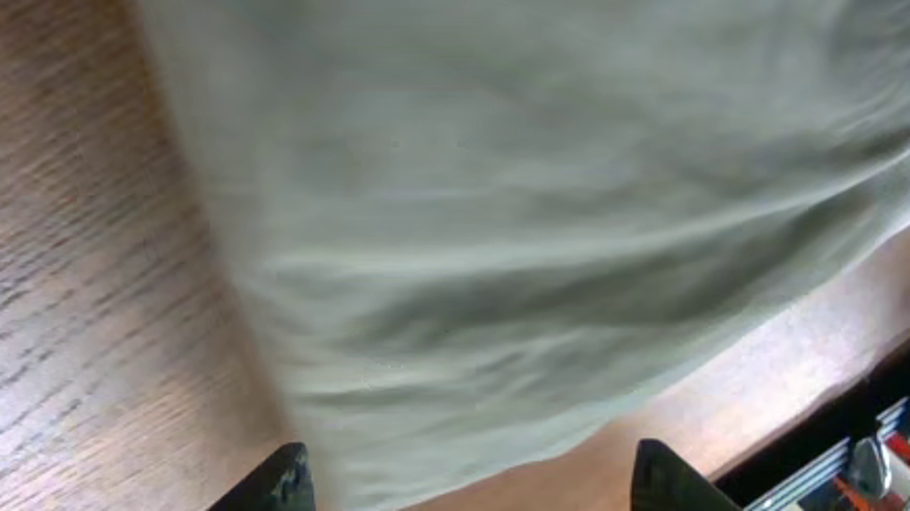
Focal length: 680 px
Q: Along the gripper's pointing direction, would the cloth seen at 559,133 lie beyond a 1.7 inches advance? (Y/N)
A: Y.
Q: Is my end effector aligned on the cloth seen at 559,133 inside 2 inches? (Y/N)
A: Y.
